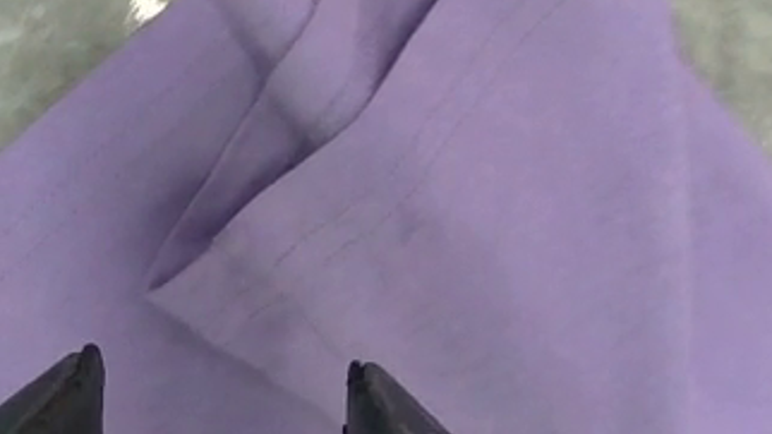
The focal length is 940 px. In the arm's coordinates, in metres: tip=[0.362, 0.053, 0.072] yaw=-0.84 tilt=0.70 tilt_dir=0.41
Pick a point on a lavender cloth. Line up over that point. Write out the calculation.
Lavender cloth: pixel (420, 142)
Where the gripper would land: (172, 299)
Offset right in the picture ≈ 0.056 m
Offset up in the picture ≈ 0.031 m
Picture right, in the arm's axes = (cos(yaw), sin(yaw)) = (cos(-0.84), sin(-0.84)) = (0.667, -0.745)
Picture up, in the arm's axes = (-sin(yaw), cos(yaw)) = (0.745, 0.667)
Move = offset right × picture right + offset up × picture up = 0.056 × (0.667, -0.745) + 0.031 × (0.745, 0.667) = (0.060, -0.021) m
Goal = tip + move = (0.362, 0.053) + (0.060, -0.021) = (0.422, 0.032) m
Length of the move = √(0.060² + (-0.021)²) = 0.064 m
Lined up before the move (within 0.02 m)? 0.064 ≥ 0.02, so no
